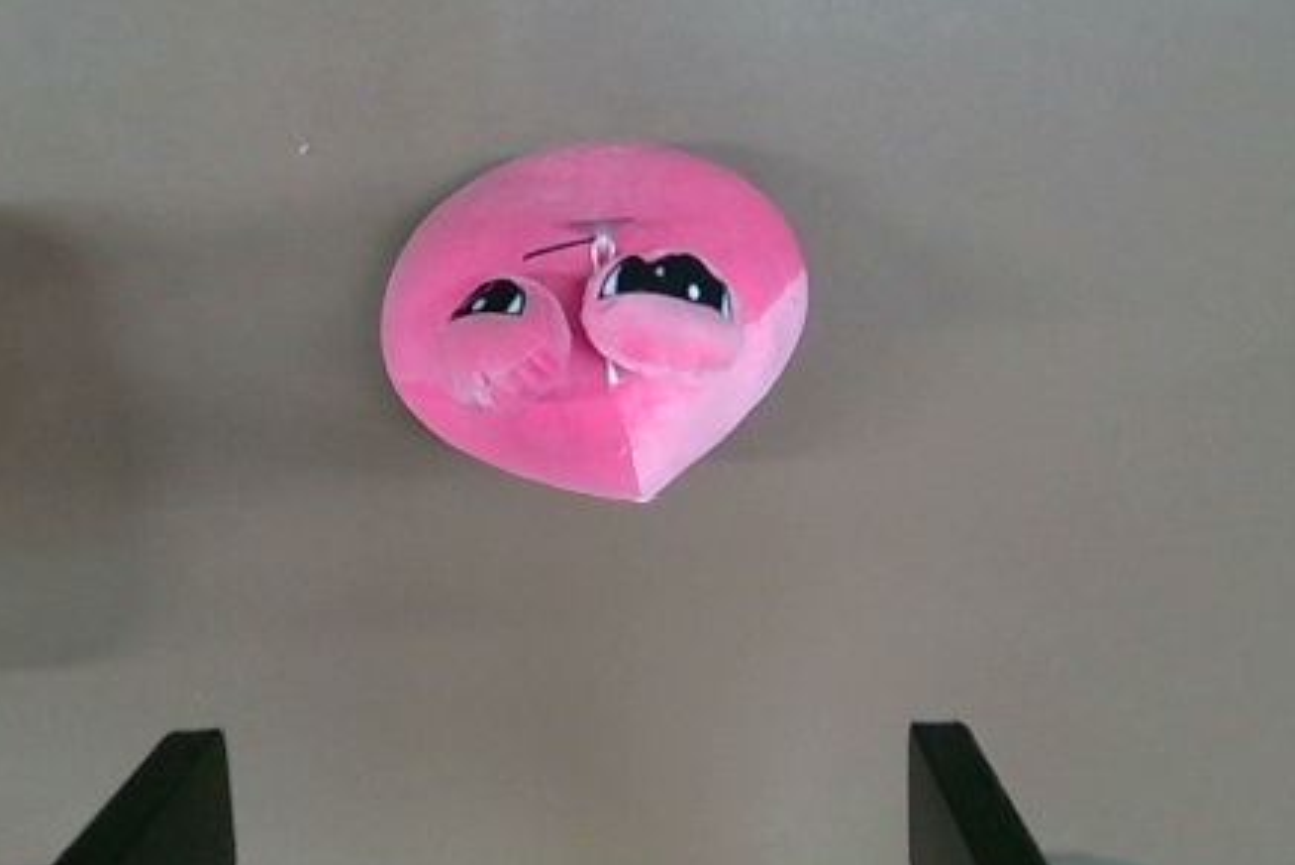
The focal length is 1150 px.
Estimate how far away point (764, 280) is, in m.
0.48
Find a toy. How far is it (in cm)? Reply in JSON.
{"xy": [598, 307], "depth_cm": 40.9}
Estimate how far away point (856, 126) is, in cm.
56.2
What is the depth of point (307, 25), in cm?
55.2
